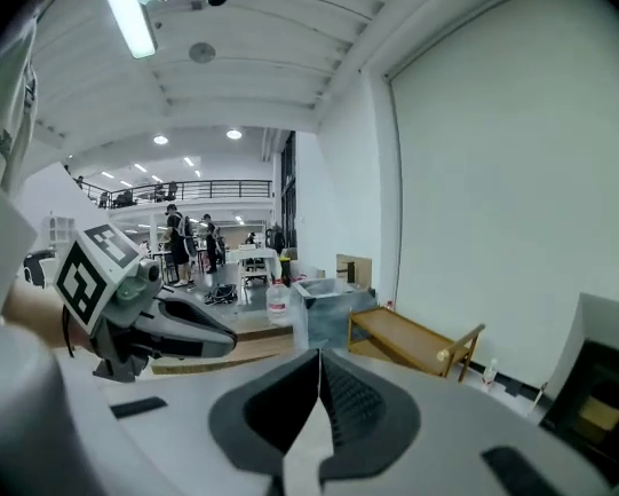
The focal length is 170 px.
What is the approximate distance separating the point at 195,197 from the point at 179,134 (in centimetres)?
257.3

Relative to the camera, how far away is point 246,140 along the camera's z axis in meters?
5.923

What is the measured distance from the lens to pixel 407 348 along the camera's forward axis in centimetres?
63.2

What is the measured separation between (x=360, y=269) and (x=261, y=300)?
5.970ft

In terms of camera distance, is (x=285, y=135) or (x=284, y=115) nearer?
(x=284, y=115)

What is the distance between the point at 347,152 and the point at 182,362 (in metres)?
2.601

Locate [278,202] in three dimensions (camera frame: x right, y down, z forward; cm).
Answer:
(-114.8, -170.4, 636.2)

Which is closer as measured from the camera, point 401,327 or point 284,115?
point 401,327

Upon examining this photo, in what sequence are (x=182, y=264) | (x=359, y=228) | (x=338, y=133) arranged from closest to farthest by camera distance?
(x=359, y=228) → (x=338, y=133) → (x=182, y=264)

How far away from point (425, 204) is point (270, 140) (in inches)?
258.71

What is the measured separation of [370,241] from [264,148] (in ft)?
21.252

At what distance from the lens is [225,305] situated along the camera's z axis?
7.759ft

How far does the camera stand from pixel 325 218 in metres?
2.155

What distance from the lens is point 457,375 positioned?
65.8 cm

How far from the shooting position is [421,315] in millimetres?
993

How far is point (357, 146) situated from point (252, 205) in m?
6.470

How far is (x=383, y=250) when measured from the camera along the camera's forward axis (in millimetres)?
1189

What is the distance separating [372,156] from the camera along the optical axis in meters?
1.242

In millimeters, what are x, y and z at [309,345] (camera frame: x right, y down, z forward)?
(-6, 634, 1026)

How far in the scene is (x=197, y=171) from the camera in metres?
6.151

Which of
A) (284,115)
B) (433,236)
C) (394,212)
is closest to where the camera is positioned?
(433,236)

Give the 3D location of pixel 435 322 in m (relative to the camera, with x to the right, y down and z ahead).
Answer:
(0.805, 0.463, 0.885)

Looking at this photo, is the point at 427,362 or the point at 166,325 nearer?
the point at 166,325
